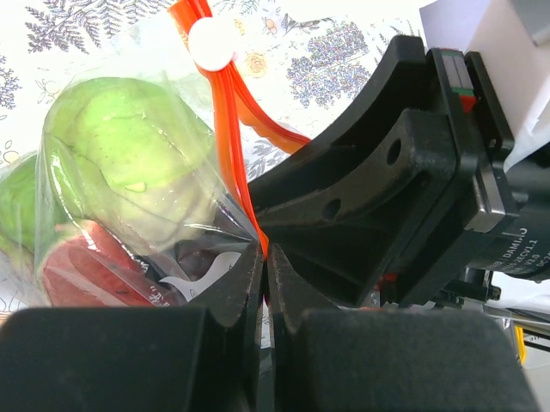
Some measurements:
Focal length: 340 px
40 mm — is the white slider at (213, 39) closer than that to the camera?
No
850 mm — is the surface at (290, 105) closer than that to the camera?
Yes
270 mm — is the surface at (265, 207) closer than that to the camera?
Yes
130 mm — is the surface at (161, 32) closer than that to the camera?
No
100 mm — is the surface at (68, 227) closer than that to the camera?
No
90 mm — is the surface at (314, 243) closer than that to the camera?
No
